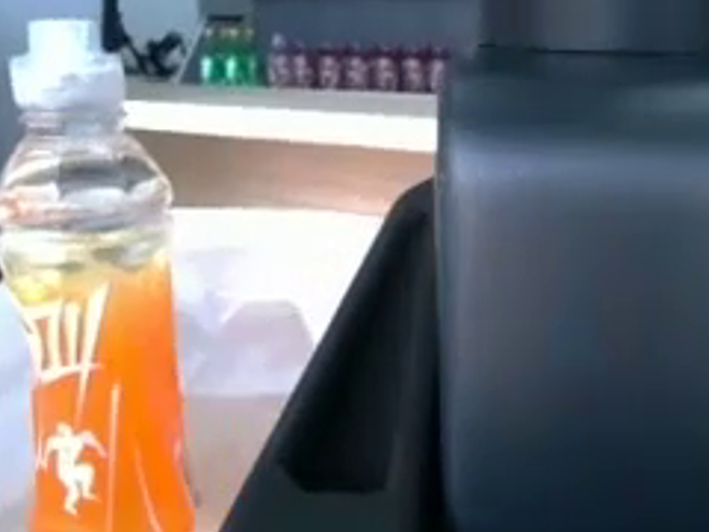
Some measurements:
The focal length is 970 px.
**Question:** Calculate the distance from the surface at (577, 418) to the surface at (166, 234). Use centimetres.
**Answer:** 34.5 cm

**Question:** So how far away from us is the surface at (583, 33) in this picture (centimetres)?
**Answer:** 8.0 cm

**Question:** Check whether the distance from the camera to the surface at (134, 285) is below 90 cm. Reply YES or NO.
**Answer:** YES

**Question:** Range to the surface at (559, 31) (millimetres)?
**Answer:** 82 mm

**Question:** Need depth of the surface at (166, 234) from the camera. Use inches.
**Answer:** 16.1 in

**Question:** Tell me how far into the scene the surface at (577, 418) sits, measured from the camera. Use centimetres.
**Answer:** 7.6 cm

